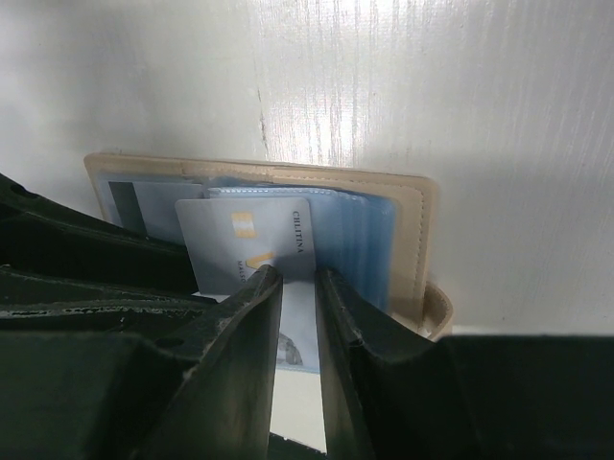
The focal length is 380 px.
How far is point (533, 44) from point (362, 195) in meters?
0.06

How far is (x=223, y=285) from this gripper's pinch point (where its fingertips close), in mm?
36

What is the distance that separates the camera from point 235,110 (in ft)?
0.46

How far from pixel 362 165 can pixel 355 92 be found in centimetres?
2.4

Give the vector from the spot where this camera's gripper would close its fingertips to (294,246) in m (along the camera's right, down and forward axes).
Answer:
(-0.002, -0.011, -0.003)

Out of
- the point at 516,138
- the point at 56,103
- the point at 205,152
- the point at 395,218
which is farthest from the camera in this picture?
the point at 56,103

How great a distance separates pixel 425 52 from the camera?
10.6cm

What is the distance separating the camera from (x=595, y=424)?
2.9 centimetres

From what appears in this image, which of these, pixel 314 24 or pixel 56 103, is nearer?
pixel 314 24

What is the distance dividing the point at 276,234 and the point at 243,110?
0.156 feet

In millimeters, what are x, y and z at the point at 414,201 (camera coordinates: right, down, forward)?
(37, -9, 126)

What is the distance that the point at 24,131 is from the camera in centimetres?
19.2

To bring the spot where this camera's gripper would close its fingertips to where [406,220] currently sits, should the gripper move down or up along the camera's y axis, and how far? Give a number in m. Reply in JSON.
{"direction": "up", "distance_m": 0.021}

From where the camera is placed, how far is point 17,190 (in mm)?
141

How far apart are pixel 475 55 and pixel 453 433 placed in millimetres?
103

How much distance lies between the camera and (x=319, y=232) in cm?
14.1

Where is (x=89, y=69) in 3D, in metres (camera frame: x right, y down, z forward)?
(-0.090, -0.066, 0.157)

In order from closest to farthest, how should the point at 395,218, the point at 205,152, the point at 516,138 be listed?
1. the point at 516,138
2. the point at 395,218
3. the point at 205,152

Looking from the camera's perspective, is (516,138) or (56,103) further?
(56,103)

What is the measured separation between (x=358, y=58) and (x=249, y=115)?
0.146ft

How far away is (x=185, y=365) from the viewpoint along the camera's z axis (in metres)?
0.04

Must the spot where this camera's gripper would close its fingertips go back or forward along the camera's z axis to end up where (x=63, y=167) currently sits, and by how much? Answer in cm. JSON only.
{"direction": "forward", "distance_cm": 4.3}

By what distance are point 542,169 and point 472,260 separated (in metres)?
0.04

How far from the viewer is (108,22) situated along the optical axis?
143mm

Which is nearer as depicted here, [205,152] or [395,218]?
[395,218]

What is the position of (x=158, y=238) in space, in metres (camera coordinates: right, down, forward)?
(-0.069, 0.005, 0.177)

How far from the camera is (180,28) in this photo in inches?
5.19
